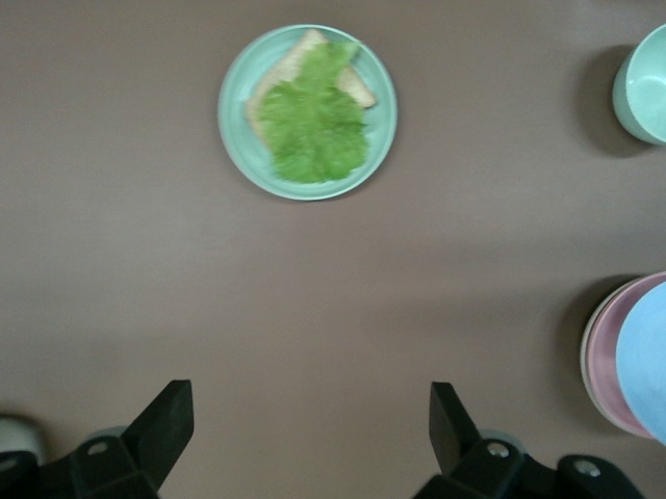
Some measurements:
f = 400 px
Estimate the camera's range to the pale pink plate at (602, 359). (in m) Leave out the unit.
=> 0.449
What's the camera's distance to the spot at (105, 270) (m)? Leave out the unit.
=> 0.483
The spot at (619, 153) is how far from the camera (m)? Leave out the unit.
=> 0.486
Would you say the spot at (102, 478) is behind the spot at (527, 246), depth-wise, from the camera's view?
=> No
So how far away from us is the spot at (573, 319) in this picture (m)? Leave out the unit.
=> 0.496
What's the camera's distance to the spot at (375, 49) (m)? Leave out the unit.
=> 0.475
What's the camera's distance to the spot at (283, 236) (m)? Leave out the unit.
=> 0.484
